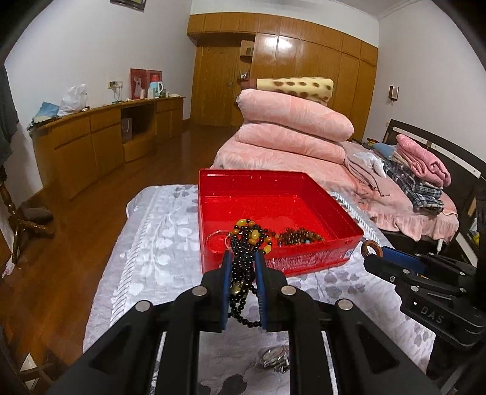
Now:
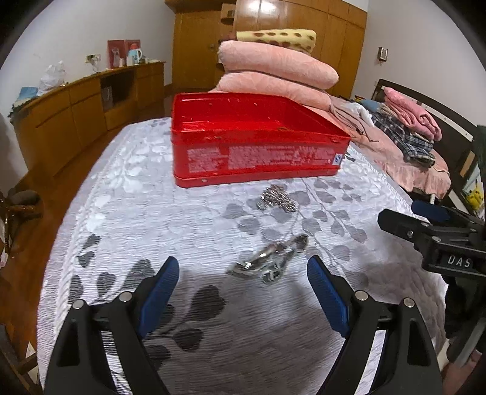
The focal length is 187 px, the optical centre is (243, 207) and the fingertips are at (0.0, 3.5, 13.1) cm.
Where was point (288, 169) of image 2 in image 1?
[304, 269]
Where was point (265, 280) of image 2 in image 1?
[277, 370]
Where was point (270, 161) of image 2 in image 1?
[289, 267]
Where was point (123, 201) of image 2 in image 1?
[156, 293]
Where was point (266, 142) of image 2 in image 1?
[287, 255]
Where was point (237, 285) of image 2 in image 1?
[257, 374]
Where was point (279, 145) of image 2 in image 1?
[298, 255]
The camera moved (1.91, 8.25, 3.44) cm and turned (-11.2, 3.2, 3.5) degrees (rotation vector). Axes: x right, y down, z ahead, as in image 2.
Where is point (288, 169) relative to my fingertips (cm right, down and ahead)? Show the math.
Same point in image 1: (304, 269)
Lens distortion: too large to triangulate
Estimated depth: about 23.0 cm
Right of the camera: about 5.8 cm
Down from the camera: about -4.8 cm
Offset = (right, down, depth) - fingertips = (5.8, -4.8, 23.0) - (0.0, 3.5, 13.1) = (5.8, -8.3, 9.9) cm
Is that point where the fingertips would close? no
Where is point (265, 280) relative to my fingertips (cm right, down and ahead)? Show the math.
Same point in image 1: (277, 370)
Lens distortion: too large to triangulate
Estimated depth: about 13.7 cm
Right of the camera: about 1.7 cm
Down from the camera: about 5.7 cm
Offset = (right, down, depth) - fingertips = (1.7, 5.7, 13.7) - (0.0, 3.5, 13.1) = (1.7, 2.2, 0.6) cm
Is that point where the fingertips would close? no
